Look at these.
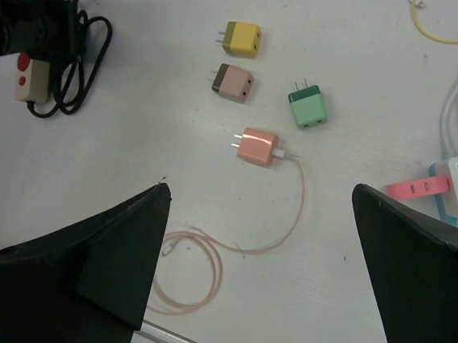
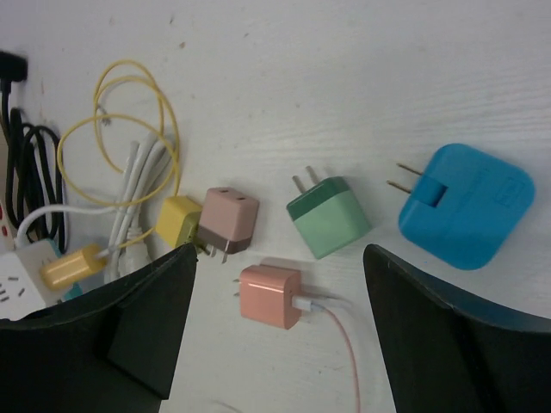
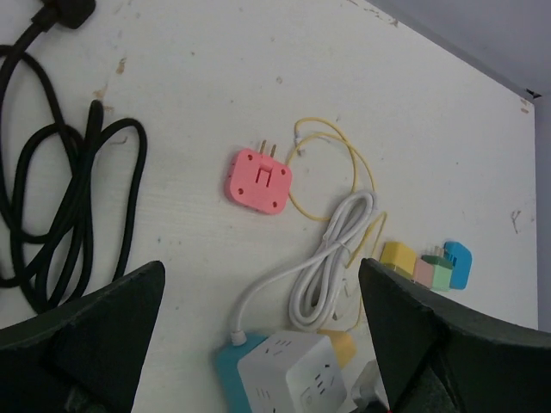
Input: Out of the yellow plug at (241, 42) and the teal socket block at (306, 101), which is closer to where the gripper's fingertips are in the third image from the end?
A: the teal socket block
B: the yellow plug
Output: A
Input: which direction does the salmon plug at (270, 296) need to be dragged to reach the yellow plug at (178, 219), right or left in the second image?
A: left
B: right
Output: A
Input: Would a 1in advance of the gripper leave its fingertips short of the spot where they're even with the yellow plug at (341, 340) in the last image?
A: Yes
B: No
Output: A
